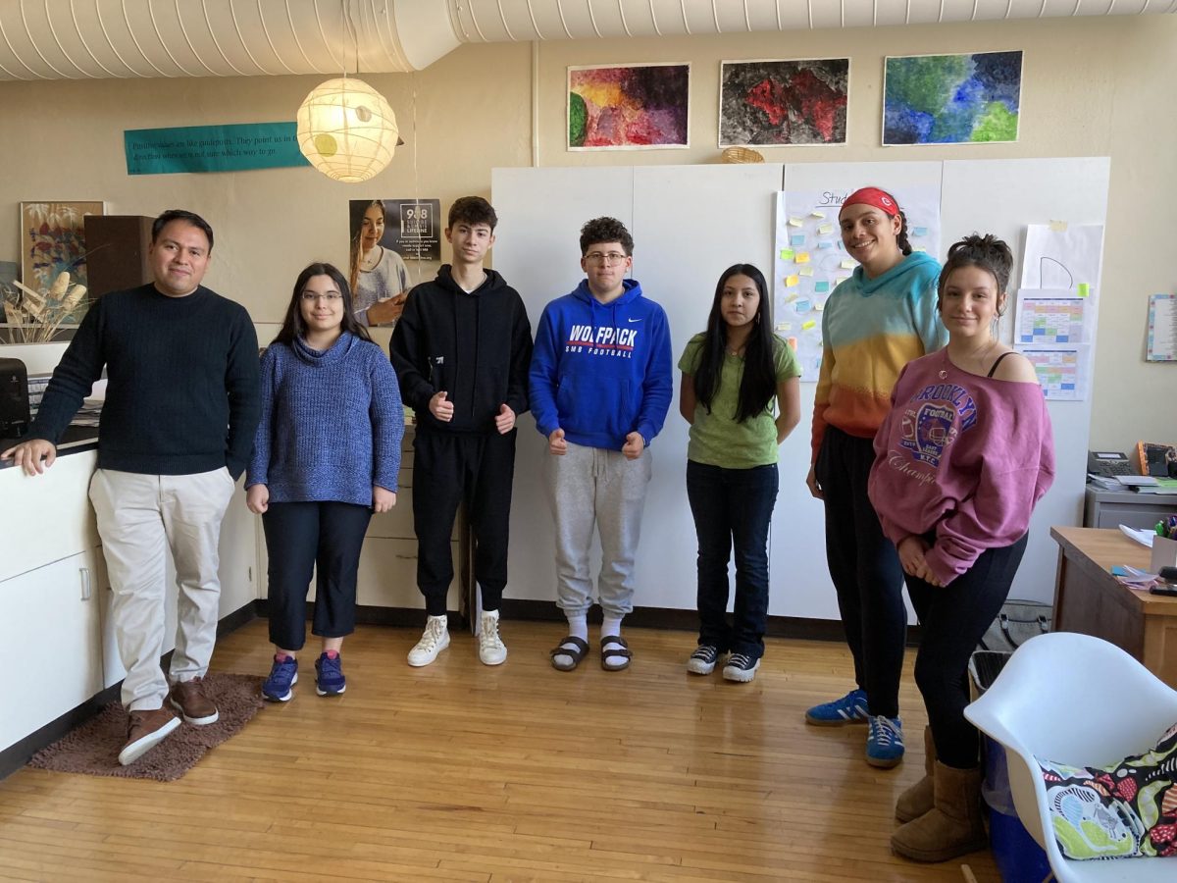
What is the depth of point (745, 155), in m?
3.441
